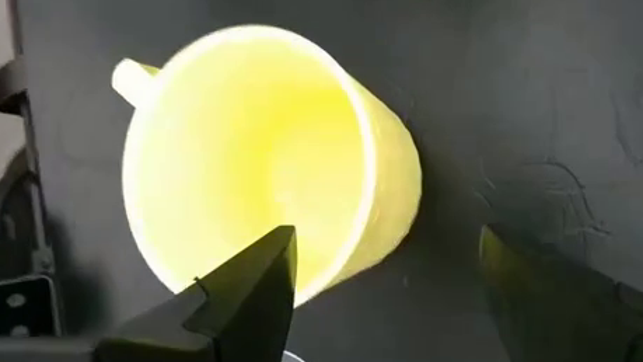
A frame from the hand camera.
Prompt: Which side of the image would the handle move toward on its way to the yellow mug, the left or the right?
[a] left
[b] right
Response: b

Prompt: Should the gripper go down or up in the frame to widen its gap from the handle?
[a] down
[b] up
Response: a

Prompt: To get to the yellow mug, what vertical direction in the photo does the handle need to move in?
[a] up
[b] down
Response: b

